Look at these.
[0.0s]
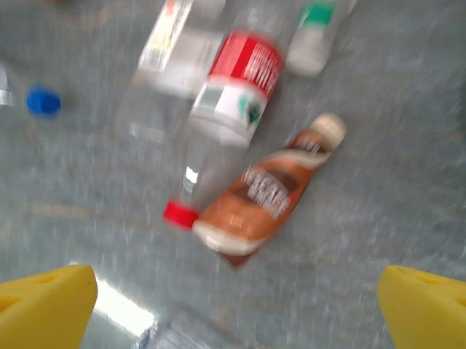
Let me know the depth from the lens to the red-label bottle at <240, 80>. 258 millimeters
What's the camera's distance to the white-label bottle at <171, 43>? 284 millimeters
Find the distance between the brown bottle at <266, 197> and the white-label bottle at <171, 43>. 182 millimeters
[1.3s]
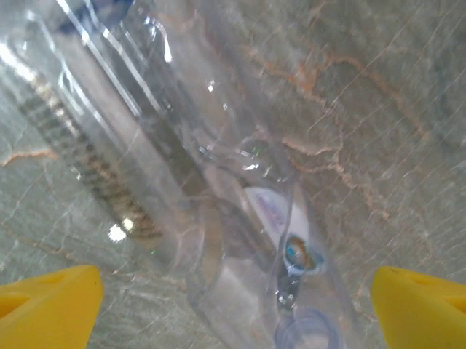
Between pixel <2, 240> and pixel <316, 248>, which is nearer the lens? pixel <2, 240>
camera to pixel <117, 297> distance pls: 139 millimeters
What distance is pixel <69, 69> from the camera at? 95 millimeters
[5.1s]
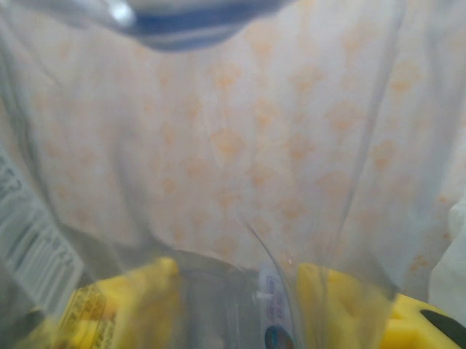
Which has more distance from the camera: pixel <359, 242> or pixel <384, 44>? pixel <359, 242>
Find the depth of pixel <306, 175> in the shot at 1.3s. 130 millimeters
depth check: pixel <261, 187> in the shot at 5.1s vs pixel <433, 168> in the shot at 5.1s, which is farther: pixel <261, 187> in the shot at 5.1s
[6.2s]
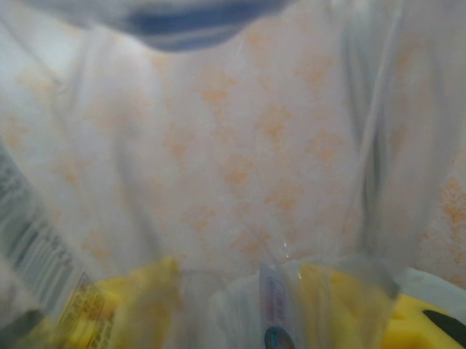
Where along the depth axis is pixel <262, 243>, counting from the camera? 453 millimeters
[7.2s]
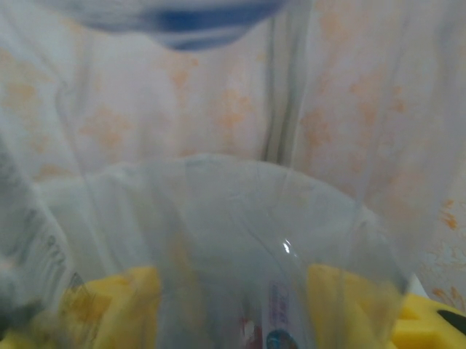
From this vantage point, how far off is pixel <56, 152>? 312 millimeters
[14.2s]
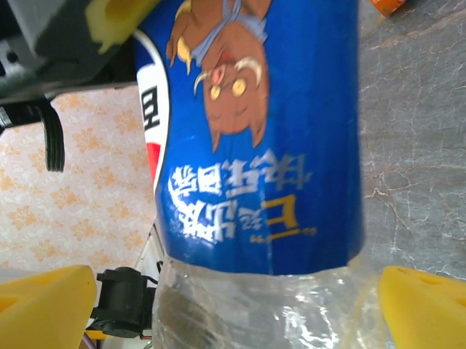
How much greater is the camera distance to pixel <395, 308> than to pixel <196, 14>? 21 millimeters
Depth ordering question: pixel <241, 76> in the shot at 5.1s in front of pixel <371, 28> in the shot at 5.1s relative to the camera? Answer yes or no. no
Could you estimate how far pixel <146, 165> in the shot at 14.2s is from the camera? 695 millimeters
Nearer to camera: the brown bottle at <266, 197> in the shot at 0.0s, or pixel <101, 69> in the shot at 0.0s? the brown bottle at <266, 197> in the shot at 0.0s
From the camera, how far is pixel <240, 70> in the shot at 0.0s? 259 millimeters
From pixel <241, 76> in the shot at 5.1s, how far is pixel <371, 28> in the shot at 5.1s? 219 millimeters
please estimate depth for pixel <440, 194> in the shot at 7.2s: 206 millimeters
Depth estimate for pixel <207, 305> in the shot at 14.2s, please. 76 millimeters
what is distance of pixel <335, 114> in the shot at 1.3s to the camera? 120 millimeters
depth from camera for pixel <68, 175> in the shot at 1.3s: 110 millimeters
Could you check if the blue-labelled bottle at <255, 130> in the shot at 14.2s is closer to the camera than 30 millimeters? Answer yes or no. no
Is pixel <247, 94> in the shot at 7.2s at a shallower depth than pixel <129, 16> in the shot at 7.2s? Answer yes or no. no
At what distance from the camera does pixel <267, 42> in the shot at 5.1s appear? 483 millimeters
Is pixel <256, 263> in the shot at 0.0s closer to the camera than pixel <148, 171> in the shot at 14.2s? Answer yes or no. yes
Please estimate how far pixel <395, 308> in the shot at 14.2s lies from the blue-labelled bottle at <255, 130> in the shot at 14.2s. 70 millimeters
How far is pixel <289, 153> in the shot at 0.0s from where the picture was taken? 254 millimeters
